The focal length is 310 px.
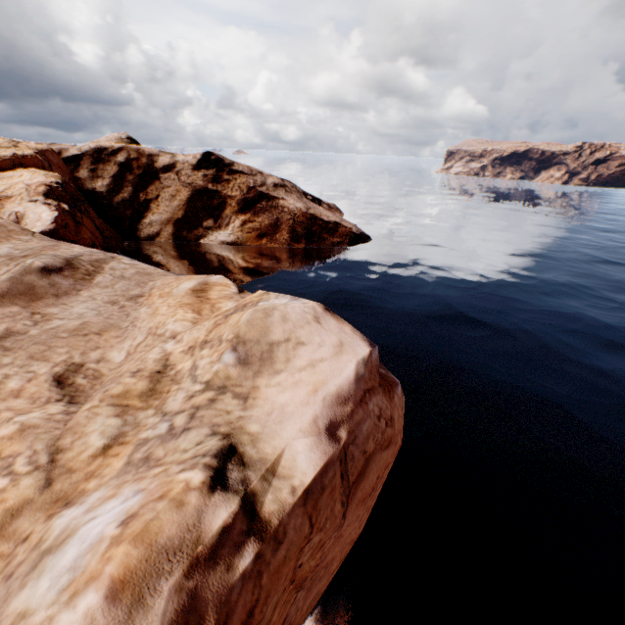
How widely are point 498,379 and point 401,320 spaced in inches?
285

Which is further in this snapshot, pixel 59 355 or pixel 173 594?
pixel 59 355

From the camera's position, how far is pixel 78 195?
2752cm

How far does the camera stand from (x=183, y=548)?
3.01 metres

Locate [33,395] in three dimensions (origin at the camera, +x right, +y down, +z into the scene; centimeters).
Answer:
(-544, 161, 612)

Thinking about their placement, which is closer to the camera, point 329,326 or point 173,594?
point 173,594

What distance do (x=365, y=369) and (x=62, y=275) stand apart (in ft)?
28.3

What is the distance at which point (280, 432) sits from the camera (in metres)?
4.68

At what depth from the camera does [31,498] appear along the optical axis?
4023mm

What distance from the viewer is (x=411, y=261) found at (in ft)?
113

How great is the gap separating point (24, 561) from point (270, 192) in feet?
125

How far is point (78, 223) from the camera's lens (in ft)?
83.3

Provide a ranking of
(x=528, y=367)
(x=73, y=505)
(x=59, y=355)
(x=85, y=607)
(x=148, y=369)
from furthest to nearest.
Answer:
(x=528, y=367), (x=59, y=355), (x=148, y=369), (x=73, y=505), (x=85, y=607)

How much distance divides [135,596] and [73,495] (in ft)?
6.73

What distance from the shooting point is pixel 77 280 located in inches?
346

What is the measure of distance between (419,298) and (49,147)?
41.1 meters

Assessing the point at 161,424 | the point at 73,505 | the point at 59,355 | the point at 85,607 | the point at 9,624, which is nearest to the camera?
the point at 85,607

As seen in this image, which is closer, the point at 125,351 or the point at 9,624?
the point at 9,624

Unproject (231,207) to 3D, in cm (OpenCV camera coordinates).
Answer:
(-948, -1235, 3671)

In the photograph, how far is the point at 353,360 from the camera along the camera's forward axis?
5.54m

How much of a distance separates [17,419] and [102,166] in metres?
40.6

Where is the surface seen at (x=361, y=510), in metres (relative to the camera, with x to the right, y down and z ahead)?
(0.86, 3.47, 5.49)

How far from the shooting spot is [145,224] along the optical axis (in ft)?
121
